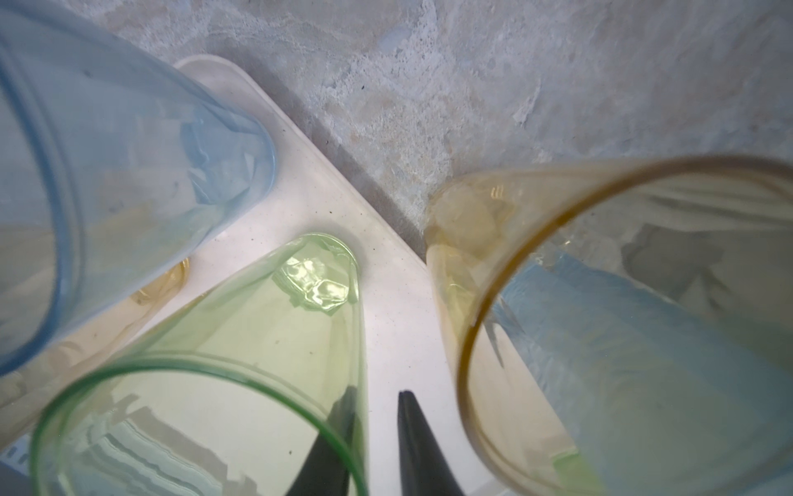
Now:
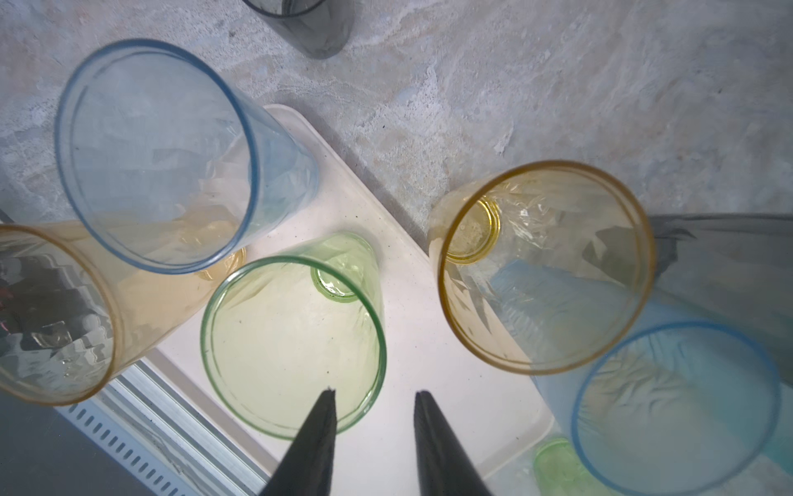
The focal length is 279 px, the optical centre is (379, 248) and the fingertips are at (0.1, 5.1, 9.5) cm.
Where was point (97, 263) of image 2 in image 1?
out of view
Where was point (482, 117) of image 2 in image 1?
[498, 73]
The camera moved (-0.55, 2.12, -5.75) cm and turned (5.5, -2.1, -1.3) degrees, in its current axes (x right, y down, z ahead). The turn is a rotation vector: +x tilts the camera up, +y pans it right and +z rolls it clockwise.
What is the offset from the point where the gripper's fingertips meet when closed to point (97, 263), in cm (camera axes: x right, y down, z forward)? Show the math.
Match in image 1: out of view, so can't triangulate
Estimated depth ≈ 12.6 cm
Right of the camera = (x - centre x) × depth / focal length = (97 - 379) × 12.6 / 279 = -12.7 cm
Down from the camera = (y - centre y) × depth / focal length = (263 - 248) × 12.6 / 279 = 0.7 cm
From the fingertips = (right, down, depth) - fingertips = (-12.7, 0.7, 12.6) - (0.1, 5.1, 9.5) = (-12.8, -4.4, 3.1) cm
If I closed now, would that point be between the fingertips? no
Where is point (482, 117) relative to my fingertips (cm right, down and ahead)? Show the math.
Match in image 1: (498, 73)
Lens distortion: small
With the camera's turn undone = (498, 73) rotated by (-5.5, 2.1, 1.3) degrees = (507, 109)
Disparity in x = 507 - 482 = 25 px
Pixels from centre = 507 - 379 = 128 px
Depth = (focal length × move right - pixels from centre × move ahead) / disparity = (279 × (-0.55) - 128 × (-5.75)) / 25 = (-153.45 - (-736)) / 25 = 582.55 / 25 = 23.3 cm
Right of the camera ≈ 8.6 cm
Down from the camera ≈ -10.2 cm
From the fingertips = (right, down, depth) - fingertips = (8.6, -10.2, 23.3) - (0.1, 5.1, 9.5) = (8.5, -15.3, 13.8) cm
If I closed now, would that point be between the fingertips? no
